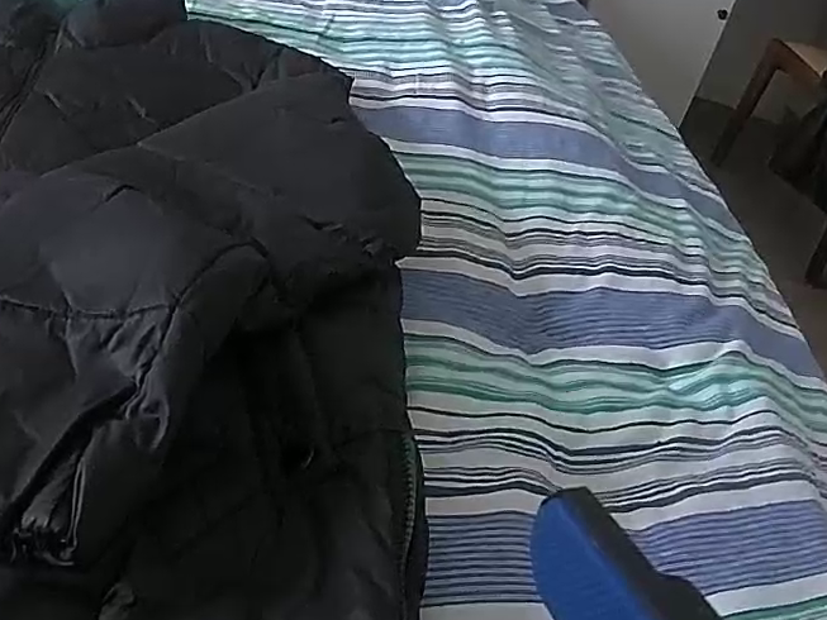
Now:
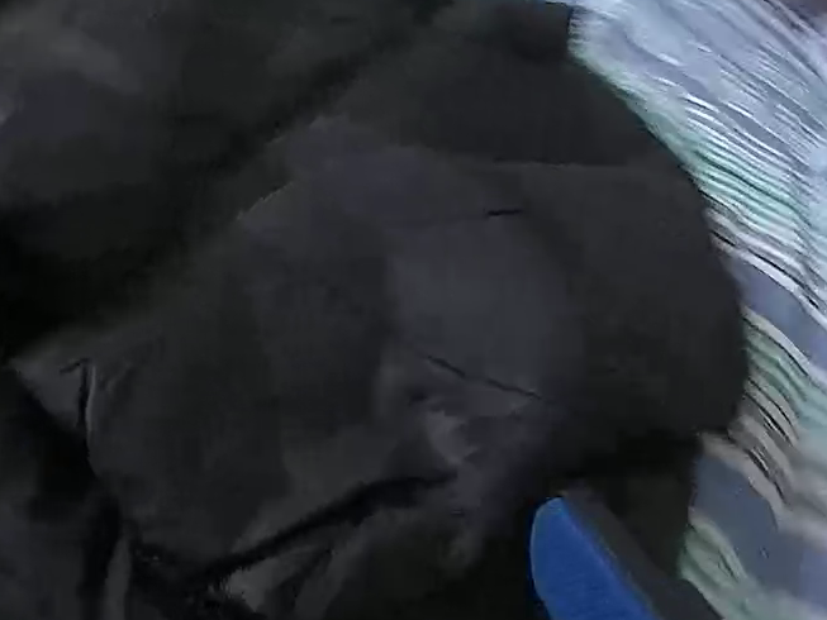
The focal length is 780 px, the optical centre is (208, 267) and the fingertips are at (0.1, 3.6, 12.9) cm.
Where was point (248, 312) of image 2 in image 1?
out of view
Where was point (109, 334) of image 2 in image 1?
out of view
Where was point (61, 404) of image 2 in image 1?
out of view
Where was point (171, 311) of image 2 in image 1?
out of view
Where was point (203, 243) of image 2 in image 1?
out of view
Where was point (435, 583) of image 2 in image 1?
[154, 463]
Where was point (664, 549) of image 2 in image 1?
[387, 367]
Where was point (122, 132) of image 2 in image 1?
out of view
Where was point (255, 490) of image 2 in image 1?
[12, 456]
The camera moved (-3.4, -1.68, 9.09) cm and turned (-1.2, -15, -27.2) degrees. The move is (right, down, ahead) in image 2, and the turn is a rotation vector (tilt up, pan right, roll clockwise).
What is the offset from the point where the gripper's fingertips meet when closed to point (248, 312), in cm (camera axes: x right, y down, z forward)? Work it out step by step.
Same point in image 1: out of view, so can't triangulate
Estimated depth ≈ 22.6 cm
Right of the camera = (x − centre x) × depth / focal length = (248 − 208) × 22.6 / 780 = 1.2 cm
Down from the camera = (y − centre y) × depth / focal length = (312 − 267) × 22.6 / 780 = 1.3 cm
From the fingertips = (right, down, depth) − fingertips = (1.2, 1.3, 22.6) − (0.1, 3.6, 12.9) = (1.1, -2.3, 9.7) cm
Is that point where the fingertips would close? no
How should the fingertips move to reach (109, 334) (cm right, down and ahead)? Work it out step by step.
Same point in image 1: out of view, so can't triangulate
Estimated depth ≈ 21.1 cm
Right of the camera = (x − centre x) × depth / focal length = (109 − 208) × 21.1 / 780 = -2.7 cm
Down from the camera = (y − centre y) × depth / focal length = (334 − 267) × 21.1 / 780 = 1.8 cm
From the fingertips = (right, down, depth) − fingertips = (-2.7, 1.8, 21.1) − (0.1, 3.6, 12.9) = (-2.8, -1.8, 8.2) cm
Is that point where the fingertips would close? no
